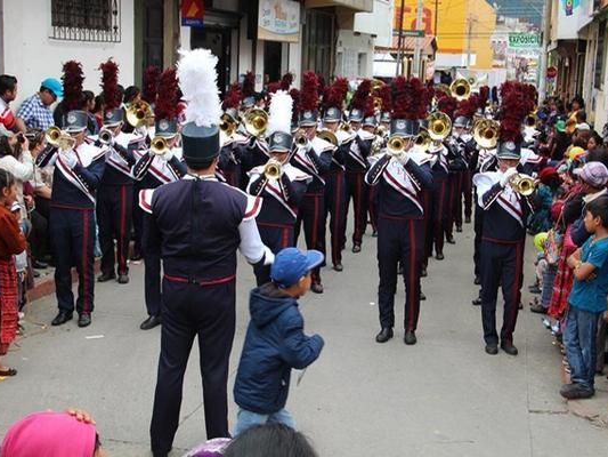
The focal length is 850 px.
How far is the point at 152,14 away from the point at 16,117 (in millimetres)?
6038

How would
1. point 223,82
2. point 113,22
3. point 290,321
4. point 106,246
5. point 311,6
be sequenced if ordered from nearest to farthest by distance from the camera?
1. point 290,321
2. point 106,246
3. point 113,22
4. point 223,82
5. point 311,6

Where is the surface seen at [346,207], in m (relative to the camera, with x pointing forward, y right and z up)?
(11.23, 0.55, 0.28)

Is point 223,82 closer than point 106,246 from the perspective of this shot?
No

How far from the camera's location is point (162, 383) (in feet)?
17.0

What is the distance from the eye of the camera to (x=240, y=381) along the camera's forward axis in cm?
463

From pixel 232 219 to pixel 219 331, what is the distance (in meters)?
0.68

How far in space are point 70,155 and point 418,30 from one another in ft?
89.9

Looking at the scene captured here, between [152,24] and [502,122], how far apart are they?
1032cm

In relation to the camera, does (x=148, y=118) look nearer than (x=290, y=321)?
No

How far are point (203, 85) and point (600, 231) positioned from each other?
3.21 metres

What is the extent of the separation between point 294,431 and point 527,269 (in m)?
9.92

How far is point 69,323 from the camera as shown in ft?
26.7

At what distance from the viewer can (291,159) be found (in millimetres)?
9897

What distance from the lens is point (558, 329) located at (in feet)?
25.7

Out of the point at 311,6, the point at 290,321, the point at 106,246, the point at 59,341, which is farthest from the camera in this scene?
the point at 311,6

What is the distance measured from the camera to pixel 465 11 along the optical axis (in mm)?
73515

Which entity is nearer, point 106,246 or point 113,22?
point 106,246

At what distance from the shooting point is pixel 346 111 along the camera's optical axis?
47.1 feet

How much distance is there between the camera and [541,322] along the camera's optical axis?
8.88m

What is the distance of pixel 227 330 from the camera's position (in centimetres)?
511

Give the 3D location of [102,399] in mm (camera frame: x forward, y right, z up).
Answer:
(6300, -1495, -1262)

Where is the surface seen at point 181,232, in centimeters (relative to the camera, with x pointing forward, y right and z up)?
(496, -71, -2)
